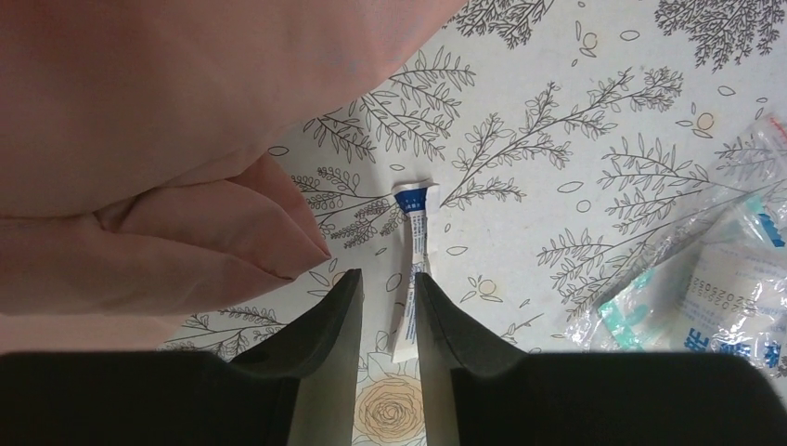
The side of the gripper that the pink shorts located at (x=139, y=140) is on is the left.
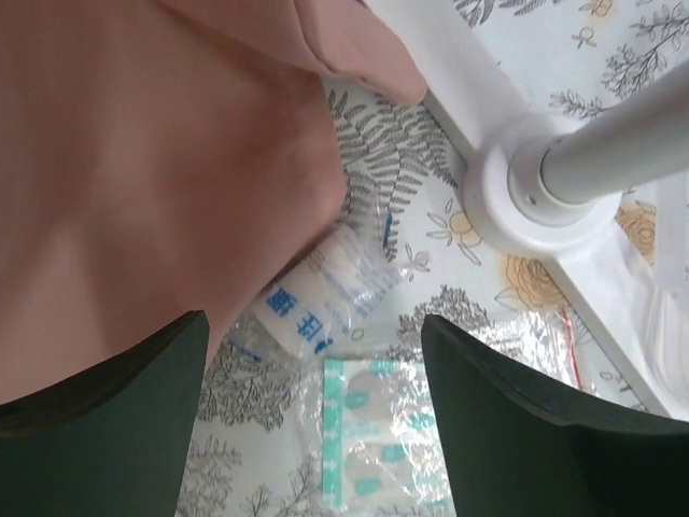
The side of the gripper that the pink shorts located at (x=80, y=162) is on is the left.
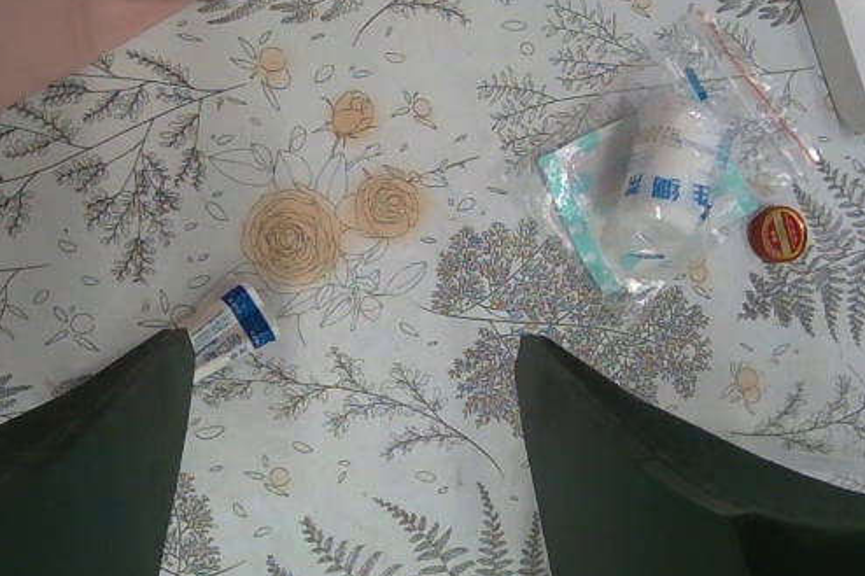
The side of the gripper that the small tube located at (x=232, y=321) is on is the left.
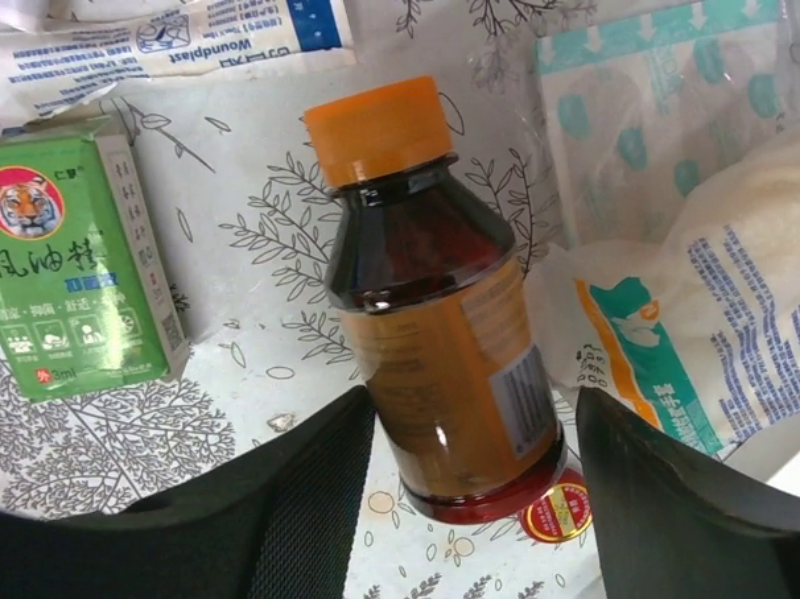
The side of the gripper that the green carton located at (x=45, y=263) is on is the left.
